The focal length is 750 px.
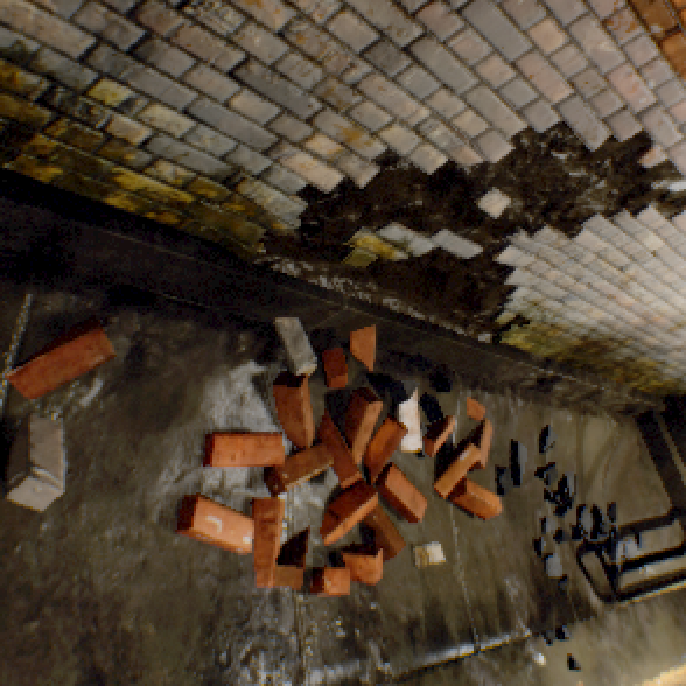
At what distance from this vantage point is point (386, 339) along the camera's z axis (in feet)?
11.8

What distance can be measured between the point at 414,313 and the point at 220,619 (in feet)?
5.12

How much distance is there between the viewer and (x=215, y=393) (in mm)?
2905

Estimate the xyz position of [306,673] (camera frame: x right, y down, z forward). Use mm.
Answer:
(-115, 1206, 3023)

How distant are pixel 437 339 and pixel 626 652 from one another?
320 centimetres

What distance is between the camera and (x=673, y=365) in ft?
18.7

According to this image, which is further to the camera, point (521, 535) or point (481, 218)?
point (521, 535)

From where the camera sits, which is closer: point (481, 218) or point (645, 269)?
point (481, 218)

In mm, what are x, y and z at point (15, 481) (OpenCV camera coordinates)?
(-894, 363, 2224)

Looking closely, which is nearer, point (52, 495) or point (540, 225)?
point (52, 495)

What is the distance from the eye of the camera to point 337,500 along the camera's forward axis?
3407 mm

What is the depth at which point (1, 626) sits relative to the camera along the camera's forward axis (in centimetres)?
224

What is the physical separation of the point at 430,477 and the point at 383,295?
1.14 m

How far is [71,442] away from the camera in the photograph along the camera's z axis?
97.4 inches

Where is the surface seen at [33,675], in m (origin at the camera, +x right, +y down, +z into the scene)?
(-0.83, 0.88, 2.27)

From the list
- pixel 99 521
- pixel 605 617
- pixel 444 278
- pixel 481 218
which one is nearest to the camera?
pixel 99 521

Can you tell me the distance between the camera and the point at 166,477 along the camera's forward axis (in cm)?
275

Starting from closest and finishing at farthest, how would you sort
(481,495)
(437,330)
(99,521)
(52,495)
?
(52,495) < (99,521) < (437,330) < (481,495)

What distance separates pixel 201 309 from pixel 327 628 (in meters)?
1.38

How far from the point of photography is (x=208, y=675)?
2.69 m

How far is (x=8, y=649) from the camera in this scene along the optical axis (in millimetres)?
2239

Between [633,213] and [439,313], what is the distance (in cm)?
107

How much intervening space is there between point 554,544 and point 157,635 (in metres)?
3.13
